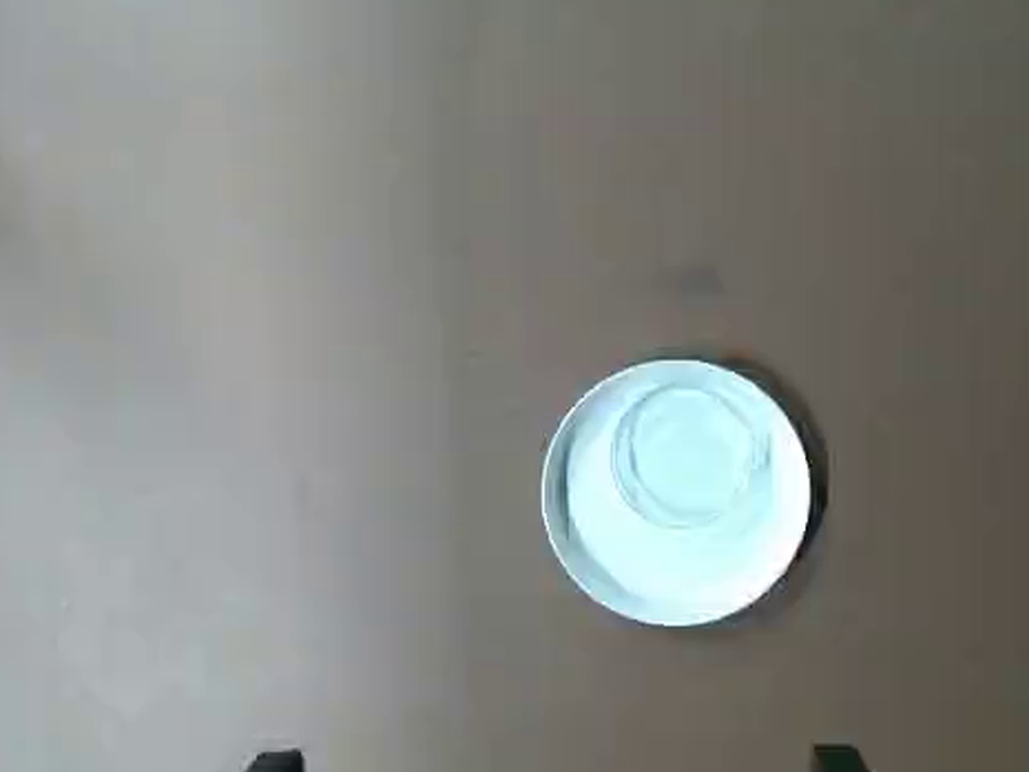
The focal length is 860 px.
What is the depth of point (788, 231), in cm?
59.0
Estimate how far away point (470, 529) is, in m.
0.614
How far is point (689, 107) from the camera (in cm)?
58.4
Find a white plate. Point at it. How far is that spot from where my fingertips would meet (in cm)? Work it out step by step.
Where the fingertips would meet: pixel (566, 755), depth ≈ 15.6 cm
White plate: pixel (678, 483), depth ≈ 60.5 cm
Forward = object depth - fingertip depth = 60.5 - 15.6 = 44.9 cm
Right of the fingertips ≈ 5.4 cm
Down from the fingertips ≈ -3.5 cm
Distance = √(forward² + right² + down²) = √(44.9² + 5.4² + (-3.5)²) = 45.4 cm
